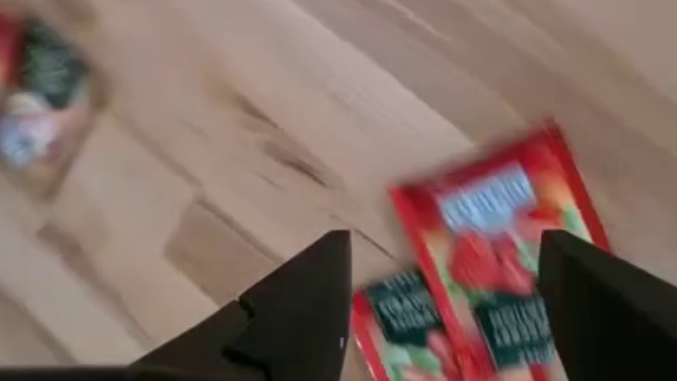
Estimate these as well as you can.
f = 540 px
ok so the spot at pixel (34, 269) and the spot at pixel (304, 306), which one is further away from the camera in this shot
The spot at pixel (34, 269).

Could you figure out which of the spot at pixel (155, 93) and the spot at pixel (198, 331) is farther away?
The spot at pixel (155, 93).

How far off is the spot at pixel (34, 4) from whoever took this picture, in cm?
25.9 centimetres.

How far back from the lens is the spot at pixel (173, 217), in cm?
25.3 centimetres.

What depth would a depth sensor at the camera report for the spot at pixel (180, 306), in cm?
26.3 centimetres.

